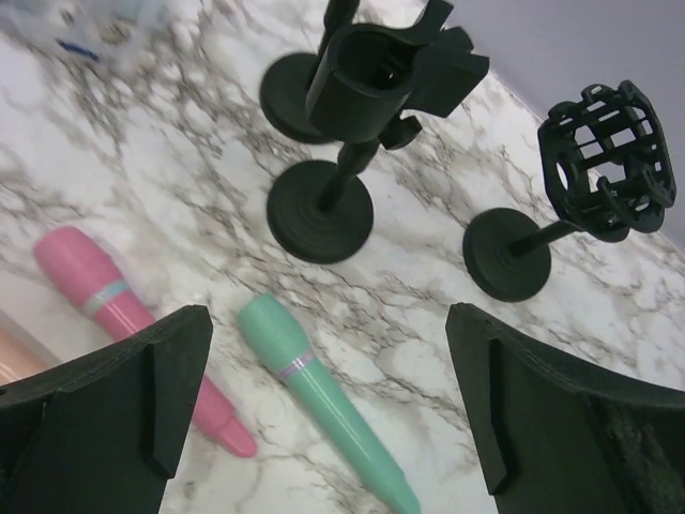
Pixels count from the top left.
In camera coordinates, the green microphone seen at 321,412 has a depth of 350 mm.
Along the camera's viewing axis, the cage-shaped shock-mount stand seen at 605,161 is 298 mm out.
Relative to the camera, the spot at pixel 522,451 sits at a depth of 89 mm.
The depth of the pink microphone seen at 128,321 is 322 mm.
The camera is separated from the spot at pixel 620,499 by 61 mm.
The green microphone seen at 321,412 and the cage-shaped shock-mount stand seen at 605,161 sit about 291 mm from each other.
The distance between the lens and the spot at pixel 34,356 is 314 mm.
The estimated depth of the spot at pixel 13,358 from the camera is 299 mm.
